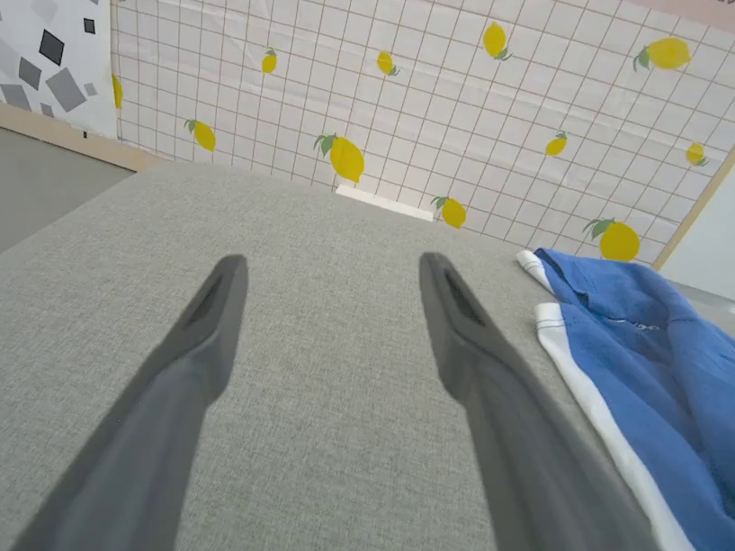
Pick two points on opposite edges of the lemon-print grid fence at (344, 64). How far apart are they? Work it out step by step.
True size: about 123.8 cm
Edges: (114, 5), (722, 163)
Apparent size = sqrt((722 - 114)^2 + (163 - 5)^2) = 628 px
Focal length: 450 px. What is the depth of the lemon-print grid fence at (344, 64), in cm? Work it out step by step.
Distance = focal length * true size / apparent size = 450 * 123.8 / 628 = 88.7 cm
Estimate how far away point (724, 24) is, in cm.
68.9
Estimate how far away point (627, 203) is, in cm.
85.7
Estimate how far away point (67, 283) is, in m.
0.295
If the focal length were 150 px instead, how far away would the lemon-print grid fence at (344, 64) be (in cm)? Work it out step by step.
Distance = focal length * true size / apparent size = 150 * 123.8 / 628 = 29.6 cm
